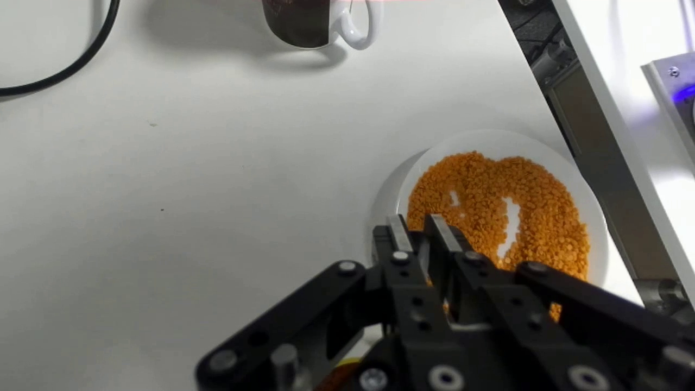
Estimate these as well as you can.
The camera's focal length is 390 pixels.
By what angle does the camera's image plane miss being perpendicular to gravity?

16 degrees.

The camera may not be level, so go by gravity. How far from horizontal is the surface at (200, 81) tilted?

0 degrees.

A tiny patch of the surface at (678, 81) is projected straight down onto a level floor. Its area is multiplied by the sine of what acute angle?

88 degrees.

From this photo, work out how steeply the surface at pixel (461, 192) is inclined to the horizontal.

11 degrees.

